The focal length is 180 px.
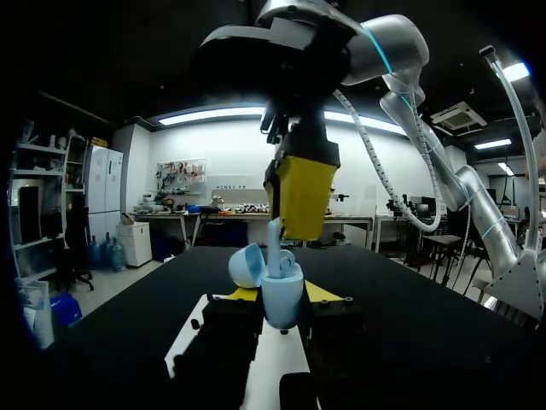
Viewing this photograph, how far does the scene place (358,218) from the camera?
231.6 cm

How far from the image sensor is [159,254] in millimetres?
2279

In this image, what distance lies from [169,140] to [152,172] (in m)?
0.74

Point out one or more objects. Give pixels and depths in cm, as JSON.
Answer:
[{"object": "light blue earbud case", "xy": [283, 300], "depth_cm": 9.1}]

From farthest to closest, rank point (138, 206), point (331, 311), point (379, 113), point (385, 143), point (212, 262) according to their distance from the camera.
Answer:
1. point (385, 143)
2. point (379, 113)
3. point (138, 206)
4. point (212, 262)
5. point (331, 311)

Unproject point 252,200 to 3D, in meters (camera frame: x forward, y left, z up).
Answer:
(2.975, 0.548, 0.248)

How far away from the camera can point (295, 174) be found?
0.251ft

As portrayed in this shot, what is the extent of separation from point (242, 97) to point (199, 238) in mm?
2469

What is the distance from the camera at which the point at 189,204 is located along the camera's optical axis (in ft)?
9.69

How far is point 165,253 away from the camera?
2.29 metres

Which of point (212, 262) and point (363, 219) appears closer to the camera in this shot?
point (212, 262)

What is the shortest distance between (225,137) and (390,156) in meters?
3.33

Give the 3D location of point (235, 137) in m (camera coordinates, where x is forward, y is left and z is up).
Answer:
(3.001, 0.932, 1.434)

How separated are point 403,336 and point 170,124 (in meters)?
3.85

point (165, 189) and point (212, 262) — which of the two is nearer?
point (212, 262)

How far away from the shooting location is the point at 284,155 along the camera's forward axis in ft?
0.25

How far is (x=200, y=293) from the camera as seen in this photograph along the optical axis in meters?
0.30

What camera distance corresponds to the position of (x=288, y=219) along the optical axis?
0.08m
